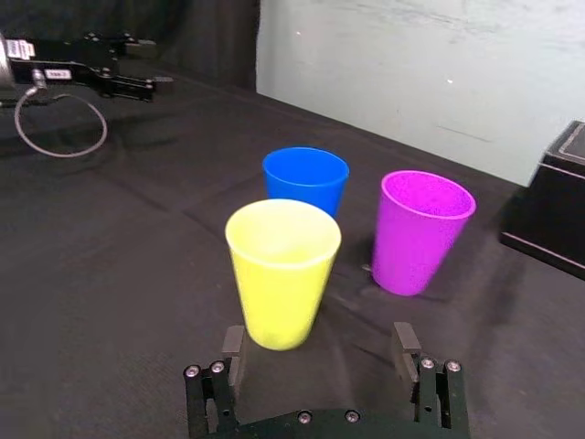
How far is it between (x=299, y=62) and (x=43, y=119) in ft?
2.005

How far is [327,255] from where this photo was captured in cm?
18.4

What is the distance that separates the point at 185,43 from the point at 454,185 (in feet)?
2.754

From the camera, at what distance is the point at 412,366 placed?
15.4 cm

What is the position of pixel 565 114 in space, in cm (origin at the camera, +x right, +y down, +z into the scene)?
(44.9, -18.4, 59.5)

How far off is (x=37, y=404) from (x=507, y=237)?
1.255 feet

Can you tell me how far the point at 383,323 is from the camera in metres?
0.258

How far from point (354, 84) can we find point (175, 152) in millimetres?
535

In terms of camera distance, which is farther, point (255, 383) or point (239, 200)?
point (239, 200)

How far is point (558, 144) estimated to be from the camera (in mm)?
311

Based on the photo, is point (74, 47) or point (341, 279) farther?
point (74, 47)

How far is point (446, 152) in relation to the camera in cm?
75.6

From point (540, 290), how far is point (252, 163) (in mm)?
327

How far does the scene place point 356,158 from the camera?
0.480 metres

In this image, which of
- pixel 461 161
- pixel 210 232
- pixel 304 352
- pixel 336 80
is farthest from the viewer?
pixel 336 80

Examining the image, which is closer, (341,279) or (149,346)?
(149,346)

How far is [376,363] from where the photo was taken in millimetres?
231

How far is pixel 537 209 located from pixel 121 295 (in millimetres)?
350

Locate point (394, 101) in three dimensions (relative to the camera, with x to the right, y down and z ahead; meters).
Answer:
(0.216, -0.273, 0.788)

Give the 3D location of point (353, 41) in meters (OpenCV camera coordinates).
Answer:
(0.128, -0.410, 0.799)

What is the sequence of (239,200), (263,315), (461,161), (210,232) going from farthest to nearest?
(461,161) → (239,200) → (210,232) → (263,315)

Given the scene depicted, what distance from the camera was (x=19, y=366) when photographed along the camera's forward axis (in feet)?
0.694

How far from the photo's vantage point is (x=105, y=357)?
0.220 m
